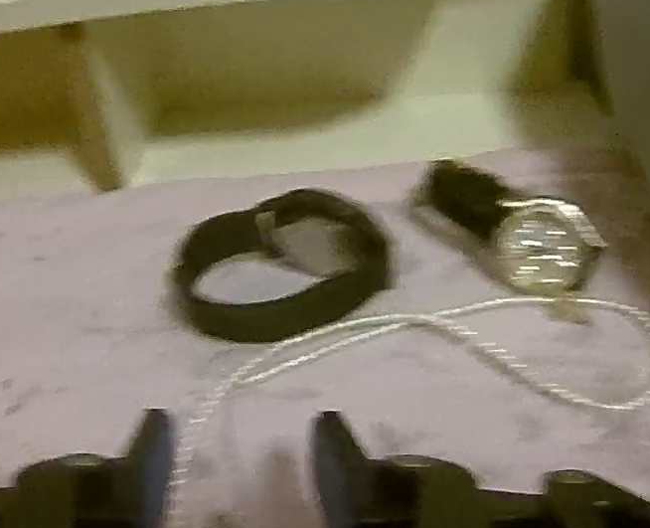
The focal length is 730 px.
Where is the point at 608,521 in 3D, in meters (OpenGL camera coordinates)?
(0.034, -0.030, -0.081)

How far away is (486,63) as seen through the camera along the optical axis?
382 mm

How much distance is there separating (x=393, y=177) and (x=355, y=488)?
235mm

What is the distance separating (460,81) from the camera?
0.388m

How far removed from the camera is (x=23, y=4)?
274 millimetres

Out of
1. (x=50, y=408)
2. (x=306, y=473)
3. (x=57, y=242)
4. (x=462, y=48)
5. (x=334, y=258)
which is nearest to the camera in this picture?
(x=306, y=473)

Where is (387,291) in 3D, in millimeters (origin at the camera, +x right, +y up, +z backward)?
(22, -10, -262)

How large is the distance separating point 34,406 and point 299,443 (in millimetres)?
88

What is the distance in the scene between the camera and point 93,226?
307mm

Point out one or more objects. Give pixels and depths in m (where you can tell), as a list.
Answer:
- black band (286, 264)
- white chain necklace (450, 334)
- silver watch (535, 240): 0.247 m
- mauve cloth (3, 319): 0.261 m

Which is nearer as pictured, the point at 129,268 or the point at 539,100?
the point at 129,268

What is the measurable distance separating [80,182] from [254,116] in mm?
97

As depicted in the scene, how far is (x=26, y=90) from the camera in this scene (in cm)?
39.2

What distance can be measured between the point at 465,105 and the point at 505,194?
125mm

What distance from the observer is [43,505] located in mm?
77

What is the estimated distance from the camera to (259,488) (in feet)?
0.655

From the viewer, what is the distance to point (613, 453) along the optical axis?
0.198 meters

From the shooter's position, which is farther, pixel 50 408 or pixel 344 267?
pixel 344 267
